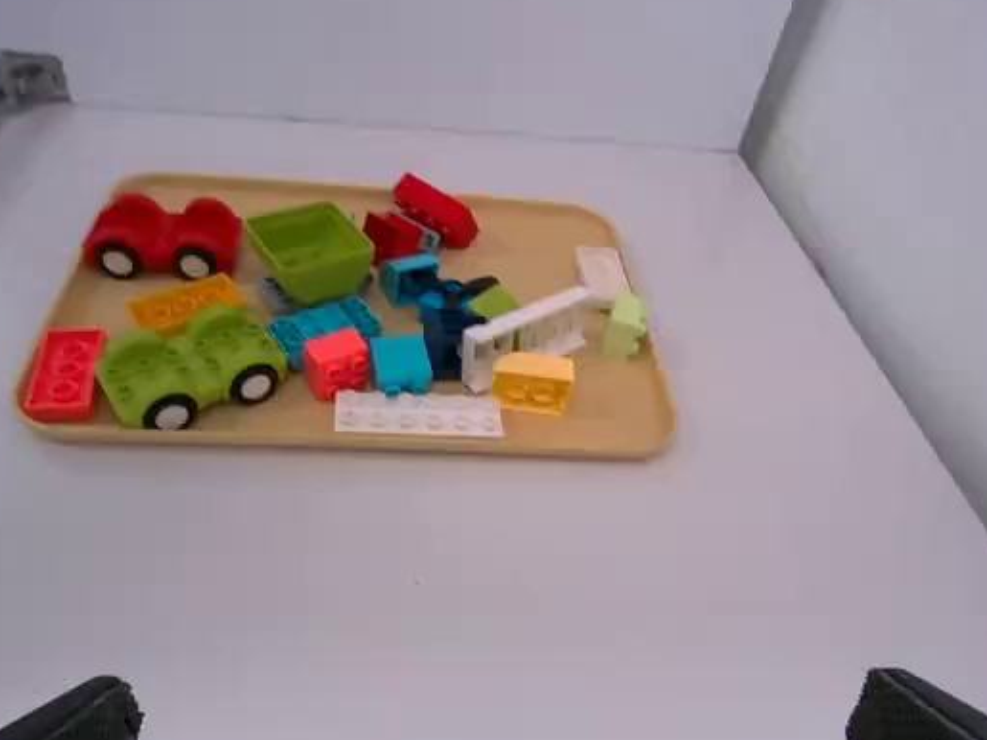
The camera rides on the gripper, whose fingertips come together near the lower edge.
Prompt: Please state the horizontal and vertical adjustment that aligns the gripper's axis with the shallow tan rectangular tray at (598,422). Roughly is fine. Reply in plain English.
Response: The in-plane displacement from the gripper axis to the shallow tan rectangular tray at (598,422) amounts to 2 inches to the right and 5 inches down.

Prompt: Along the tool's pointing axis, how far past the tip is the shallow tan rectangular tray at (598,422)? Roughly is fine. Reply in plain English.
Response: Ignoring sideways offset, the shallow tan rectangular tray at (598,422) is ahead of the fingertips along the gripper's axis by 14 inches.

